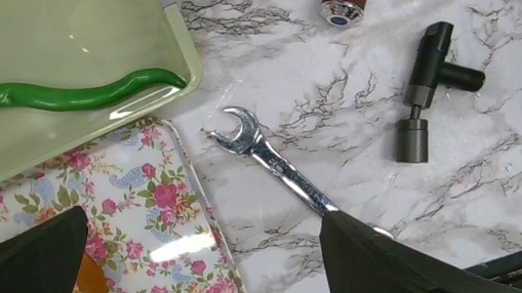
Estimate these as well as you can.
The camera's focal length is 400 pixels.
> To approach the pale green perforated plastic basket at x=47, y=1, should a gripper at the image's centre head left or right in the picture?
left
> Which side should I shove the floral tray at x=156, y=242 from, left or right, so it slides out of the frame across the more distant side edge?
left
